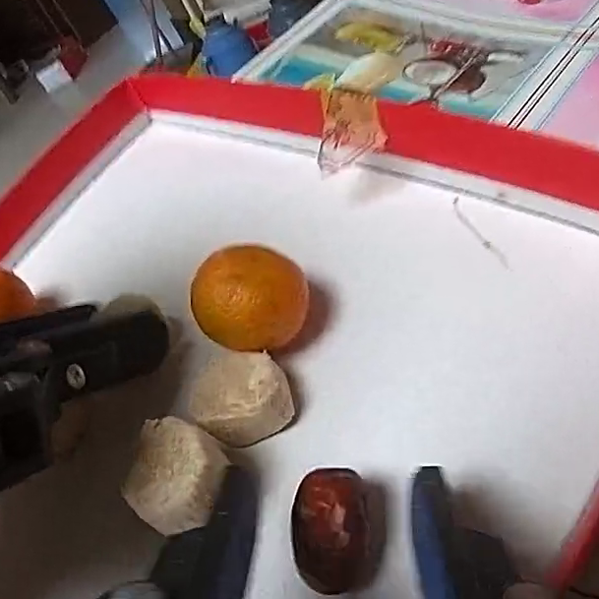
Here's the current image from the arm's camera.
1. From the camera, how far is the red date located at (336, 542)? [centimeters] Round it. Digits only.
12
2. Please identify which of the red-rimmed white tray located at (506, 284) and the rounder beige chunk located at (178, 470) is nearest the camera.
rounder beige chunk
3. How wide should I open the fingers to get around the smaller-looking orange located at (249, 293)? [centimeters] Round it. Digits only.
3
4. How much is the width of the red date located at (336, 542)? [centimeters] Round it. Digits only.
2
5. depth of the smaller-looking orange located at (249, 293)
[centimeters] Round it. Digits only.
15
